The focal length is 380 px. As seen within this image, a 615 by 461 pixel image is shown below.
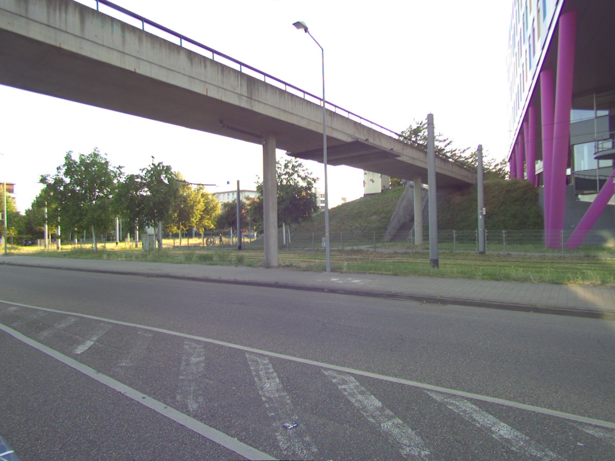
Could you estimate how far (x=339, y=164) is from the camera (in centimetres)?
2554

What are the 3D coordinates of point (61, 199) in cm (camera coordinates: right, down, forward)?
(-1776, -215, 2648)

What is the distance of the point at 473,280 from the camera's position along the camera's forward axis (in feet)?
38.3

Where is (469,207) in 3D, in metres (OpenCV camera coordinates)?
(14.75, -2.05, 36.42)

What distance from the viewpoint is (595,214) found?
25433mm

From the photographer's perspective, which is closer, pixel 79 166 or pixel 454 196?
pixel 79 166

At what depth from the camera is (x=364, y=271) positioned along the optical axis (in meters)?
14.1

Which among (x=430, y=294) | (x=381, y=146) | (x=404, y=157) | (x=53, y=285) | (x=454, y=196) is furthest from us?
(x=454, y=196)

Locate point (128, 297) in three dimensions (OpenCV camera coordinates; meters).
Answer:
(-4.56, 1.66, 9.48)

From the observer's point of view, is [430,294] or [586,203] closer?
[430,294]

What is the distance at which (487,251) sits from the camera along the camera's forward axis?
2218cm

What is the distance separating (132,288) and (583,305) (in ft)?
36.7

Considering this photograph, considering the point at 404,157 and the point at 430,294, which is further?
the point at 404,157

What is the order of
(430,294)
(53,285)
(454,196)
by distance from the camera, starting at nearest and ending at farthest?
(430,294), (53,285), (454,196)

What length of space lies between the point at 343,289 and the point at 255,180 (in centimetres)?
2809

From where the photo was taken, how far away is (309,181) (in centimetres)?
3565

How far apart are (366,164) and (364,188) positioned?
22.3 m

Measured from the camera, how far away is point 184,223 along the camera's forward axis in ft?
179

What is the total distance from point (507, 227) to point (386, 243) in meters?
9.81

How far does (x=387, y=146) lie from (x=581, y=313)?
17126 mm

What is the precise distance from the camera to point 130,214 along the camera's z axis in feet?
74.5

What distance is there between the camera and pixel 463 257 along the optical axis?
22.4 m

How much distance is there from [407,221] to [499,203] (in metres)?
10.3
